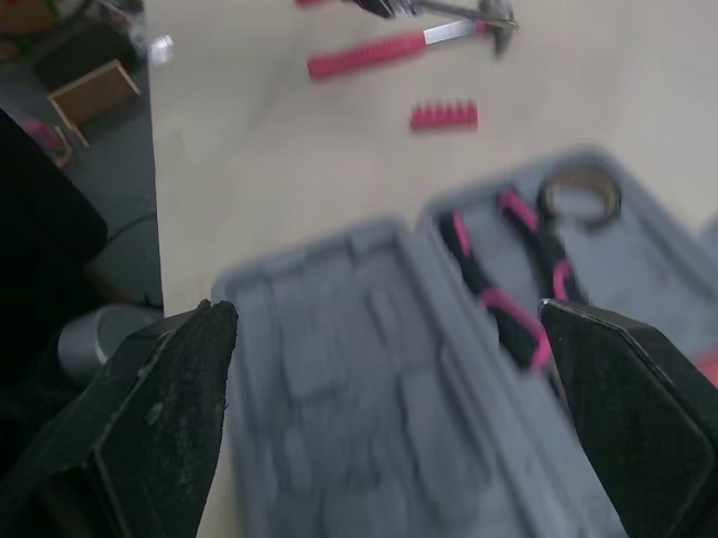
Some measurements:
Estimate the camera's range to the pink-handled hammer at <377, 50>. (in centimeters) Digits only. 36.7
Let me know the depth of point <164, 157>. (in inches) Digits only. 14.1
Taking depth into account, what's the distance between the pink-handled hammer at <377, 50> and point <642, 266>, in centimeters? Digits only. 26.6
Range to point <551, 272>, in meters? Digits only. 0.227
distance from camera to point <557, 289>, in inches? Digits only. 8.7
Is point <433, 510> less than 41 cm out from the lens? yes
